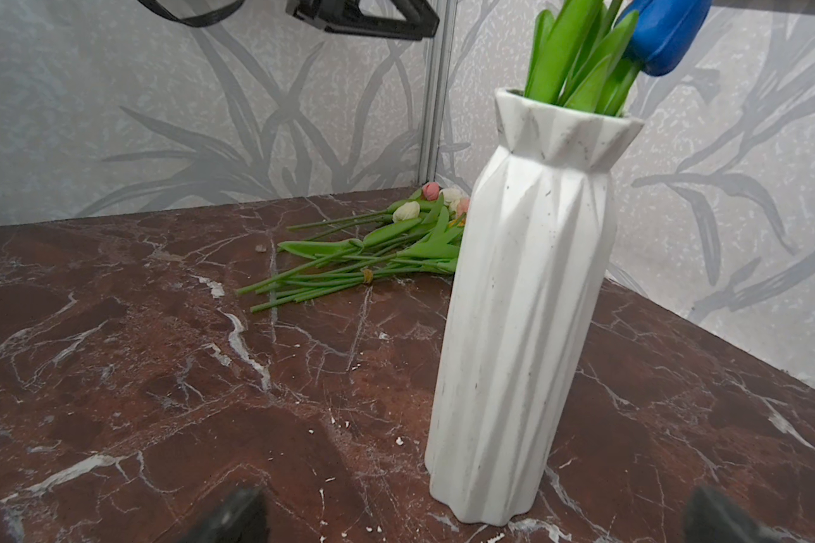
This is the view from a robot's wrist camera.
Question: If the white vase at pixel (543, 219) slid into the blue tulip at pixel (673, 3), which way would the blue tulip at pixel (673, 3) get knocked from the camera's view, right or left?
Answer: right

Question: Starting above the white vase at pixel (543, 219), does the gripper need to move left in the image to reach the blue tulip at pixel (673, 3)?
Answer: no

